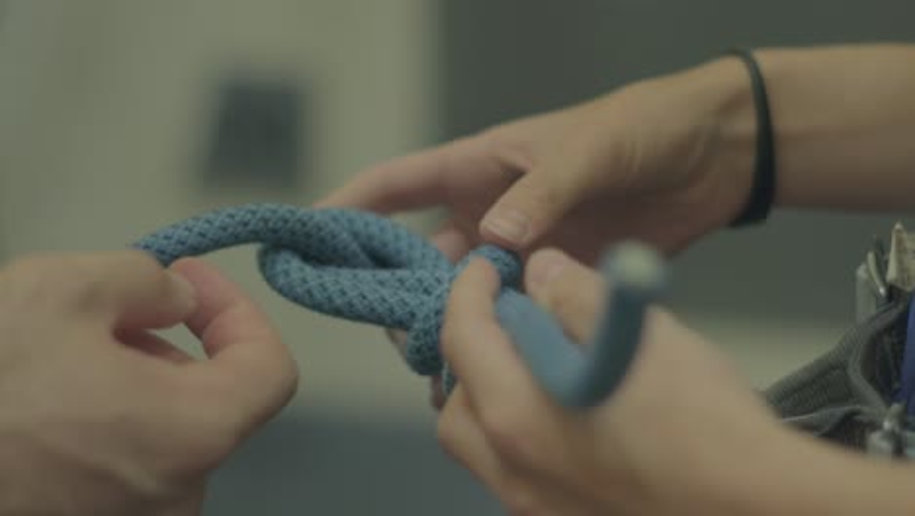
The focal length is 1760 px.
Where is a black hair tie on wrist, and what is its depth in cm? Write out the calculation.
Position in the image: (763, 149)
Opposite edges: (749, 51), (761, 221)
Size in pixels = sqrt((761 - 749)**2 + (221 - 51)**2) = 170 px
Real size ~ 6.2 cm
Distance = focal length * real size / size in pixels = 1760 * 6.2 / 170 = 64.2 cm
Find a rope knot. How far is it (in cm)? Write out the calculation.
Position in the image: (438, 300)
Opposite edges: (407, 362), (501, 249)
Size in pixels = sqrt((501 - 407)**2 + (362 - 249)**2) = 147 px
Real size ~ 4.4 cm
Distance = focal length * real size / size in pixels = 1760 * 4.4 / 147 = 52.7 cm
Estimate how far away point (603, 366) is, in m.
0.40
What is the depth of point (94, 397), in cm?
46.4
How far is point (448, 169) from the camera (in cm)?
63.1
